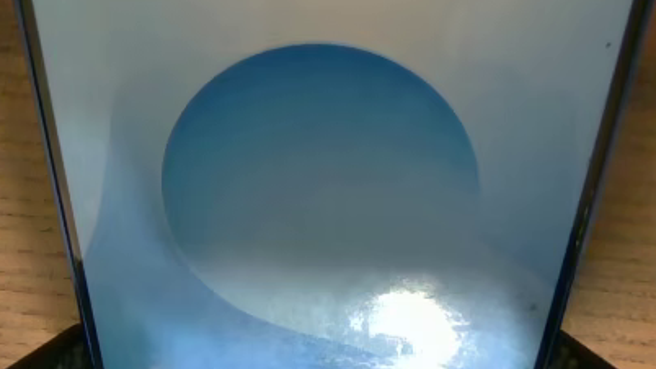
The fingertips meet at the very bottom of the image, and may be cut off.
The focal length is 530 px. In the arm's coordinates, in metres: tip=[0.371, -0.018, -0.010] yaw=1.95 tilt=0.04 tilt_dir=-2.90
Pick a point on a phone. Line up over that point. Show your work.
Phone: at (330, 46)
Where the gripper would land: (317, 356)
Gap right in the picture ≈ 0.001 m
Gap up in the picture ≈ 0.057 m
Picture right, in the arm's axes = (cos(yaw), sin(yaw)) = (cos(1.95), sin(1.95)) = (-0.370, 0.929)
Picture up, in the arm's axes = (-sin(yaw), cos(yaw)) = (-0.929, -0.370)
Move = gap right × picture right + gap up × picture up = 0.001 × (-0.370, 0.929) + 0.057 × (-0.929, -0.370) = (-0.053, -0.020) m
Goal = tip + move = (0.371, -0.018) + (-0.053, -0.020) = (0.318, -0.038) m
Length of the move = √((-0.053)² + (-0.020)²) = 0.057 m
Lined up before the move (within 0.02 m)? 0.057 ≥ 0.02, so no
